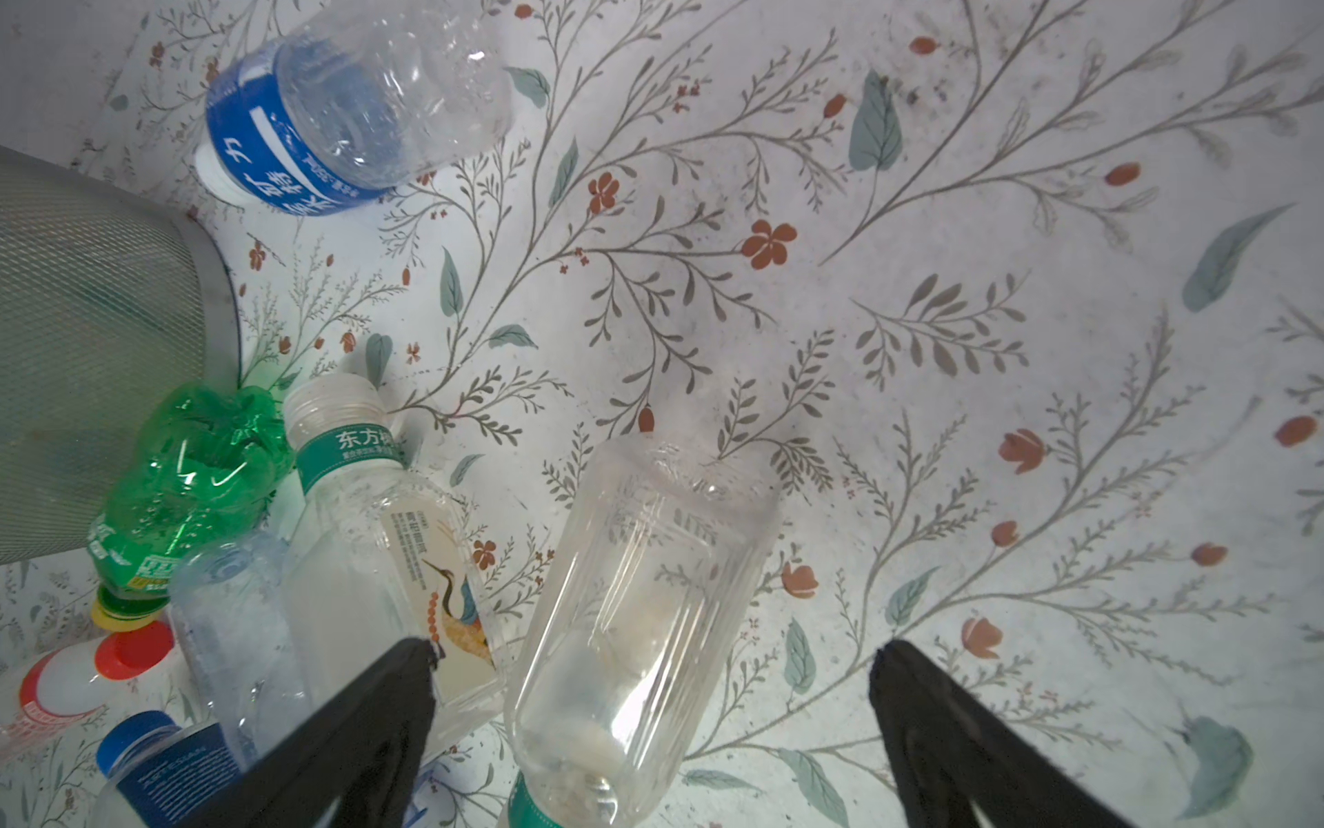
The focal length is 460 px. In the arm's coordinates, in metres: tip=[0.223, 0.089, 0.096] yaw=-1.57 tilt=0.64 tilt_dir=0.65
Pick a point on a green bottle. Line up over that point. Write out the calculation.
Green bottle: pixel (214, 455)
Where the gripper would land: (706, 615)
Offset right in the image ≈ -0.267 m
Offset up in the image ≈ 0.029 m
Image right, in the arm's axes = (cos(yaw), sin(yaw)) = (cos(-1.57), sin(-1.57)) = (0.001, -1.000)
Image up, in the arm's axes = (-sin(yaw), cos(yaw)) = (1.000, 0.001)
Move = offset right × image right + offset up × image up = -0.267 × (0.001, -1.000) + 0.029 × (1.000, 0.001) = (0.029, 0.267) m
Goal = tip + move = (0.223, 0.089) + (0.029, 0.267) = (0.252, 0.356) m
Distance to move = √(0.029² + 0.267²) = 0.269 m
Lined up already (within 0.02 m)? 0.269 ≥ 0.02, so no
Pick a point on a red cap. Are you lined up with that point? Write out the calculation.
Red cap: pixel (135, 651)
Where the gripper would land: (706, 615)
Offset right in the image ≈ -0.399 m
Offset up in the image ≈ -0.096 m
Image right, in the arm's axes = (cos(yaw), sin(yaw)) = (cos(-1.57), sin(-1.57)) = (0.001, -1.000)
Image up, in the arm's axes = (-sin(yaw), cos(yaw)) = (1.000, 0.001)
Move = offset right × image right + offset up × image up = -0.399 × (0.001, -1.000) + (-0.096) × (1.000, 0.001) = (-0.096, 0.399) m
Goal = tip + move = (0.223, 0.089) + (-0.096, 0.399) = (0.127, 0.488) m
Distance to move = √((-0.096)² + 0.399²) = 0.410 m
Lined up (within 0.02 m)? 0.410 ≥ 0.02, so no
